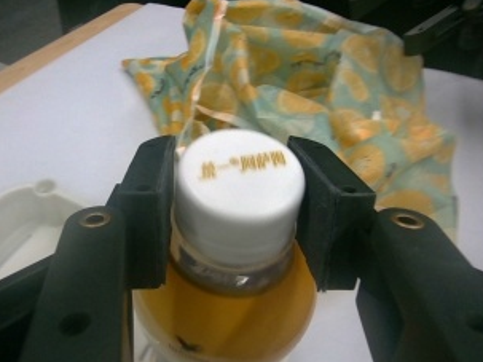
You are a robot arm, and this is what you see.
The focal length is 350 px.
* **the white cap measured width:** 3.2 centimetres
* **the lemon cloth vs the white cap closest:** The white cap
